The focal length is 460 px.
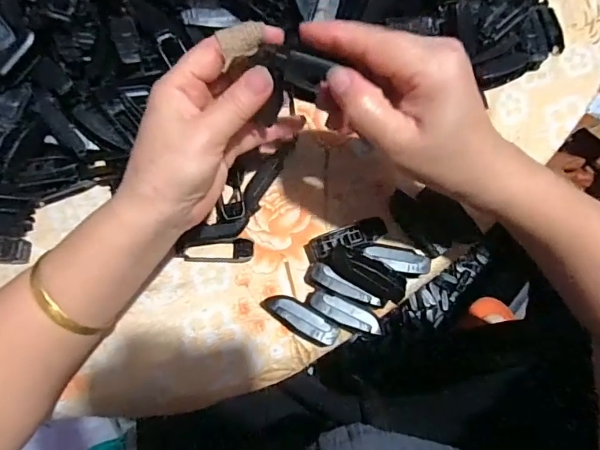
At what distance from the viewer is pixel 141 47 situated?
33.9 cm

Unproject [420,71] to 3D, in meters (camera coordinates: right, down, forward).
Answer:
(0.059, -0.075, 0.225)

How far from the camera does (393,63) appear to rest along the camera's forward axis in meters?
0.230

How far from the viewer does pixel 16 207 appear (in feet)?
1.085

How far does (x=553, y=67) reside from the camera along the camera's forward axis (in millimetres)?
390

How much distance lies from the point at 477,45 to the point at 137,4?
25.7 cm

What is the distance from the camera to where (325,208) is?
35.2 cm

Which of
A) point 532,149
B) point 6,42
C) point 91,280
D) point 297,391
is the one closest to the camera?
point 91,280

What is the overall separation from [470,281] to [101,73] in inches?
37.87

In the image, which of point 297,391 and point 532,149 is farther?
point 297,391

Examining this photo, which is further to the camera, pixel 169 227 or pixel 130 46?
pixel 130 46

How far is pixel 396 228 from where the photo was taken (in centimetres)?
34.9

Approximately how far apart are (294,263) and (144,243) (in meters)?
0.120

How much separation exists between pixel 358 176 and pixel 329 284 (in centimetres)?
9.3

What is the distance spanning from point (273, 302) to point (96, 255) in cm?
12.3

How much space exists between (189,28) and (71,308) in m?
0.224

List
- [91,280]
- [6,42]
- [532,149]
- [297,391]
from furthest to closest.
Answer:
[297,391]
[532,149]
[6,42]
[91,280]

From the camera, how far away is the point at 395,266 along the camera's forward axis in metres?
0.322

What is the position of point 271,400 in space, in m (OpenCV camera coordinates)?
(-0.035, 0.211, 0.543)

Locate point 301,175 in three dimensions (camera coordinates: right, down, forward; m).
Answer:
(0.001, -0.038, 0.358)

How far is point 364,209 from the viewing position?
0.350 meters

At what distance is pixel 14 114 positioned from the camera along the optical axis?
318mm

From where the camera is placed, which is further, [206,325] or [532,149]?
[532,149]
